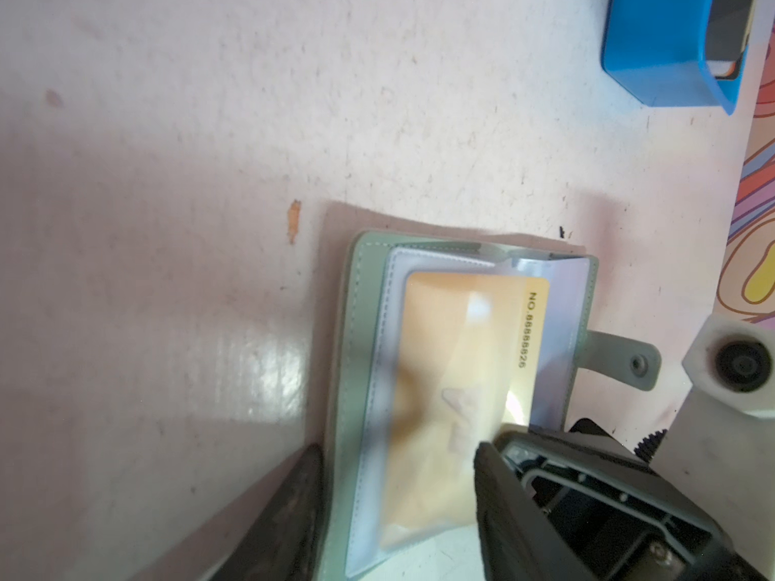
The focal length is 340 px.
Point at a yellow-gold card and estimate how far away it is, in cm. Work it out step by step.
Position in the image: (472, 317)
Edge pixels: (451, 526), (478, 273)
Apparent size = √((478 − 451)² + (526 − 273)²) = 254 px
Real size ≈ 8.3 cm
Depth = focal length × real size / apparent size = 340 × 8.3 / 254 = 11.1 cm
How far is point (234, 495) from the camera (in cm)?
8.4
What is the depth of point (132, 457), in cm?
6.9
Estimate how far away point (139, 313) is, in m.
0.066
